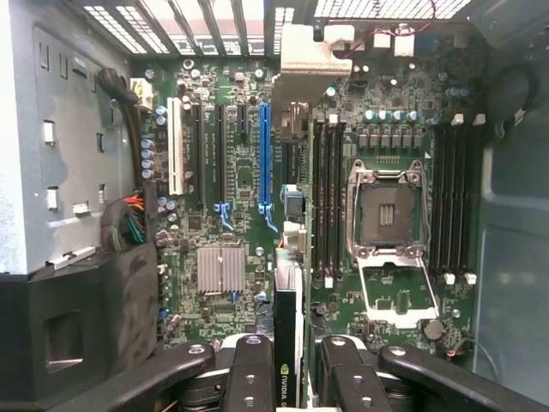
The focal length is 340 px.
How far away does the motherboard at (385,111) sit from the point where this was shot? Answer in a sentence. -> Relative to the camera, the motherboard at (385,111) sits at a depth of 12.1 inches.
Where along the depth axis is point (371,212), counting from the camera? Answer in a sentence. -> The estimated depth of point (371,212) from the camera is 12.6 inches.
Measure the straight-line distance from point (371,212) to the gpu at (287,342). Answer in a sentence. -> The distance of point (371,212) from the gpu at (287,342) is about 8.7 inches.
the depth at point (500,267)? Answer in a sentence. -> The depth of point (500,267) is 11.7 inches.
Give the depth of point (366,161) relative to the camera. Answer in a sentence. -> Point (366,161) is at a depth of 12.5 inches.
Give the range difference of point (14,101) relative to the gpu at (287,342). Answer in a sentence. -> Seen from the camera, point (14,101) lies further off than the gpu at (287,342) by about 1.8 inches.
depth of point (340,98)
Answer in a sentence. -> Point (340,98) appears at a camera distance of 12.3 inches.
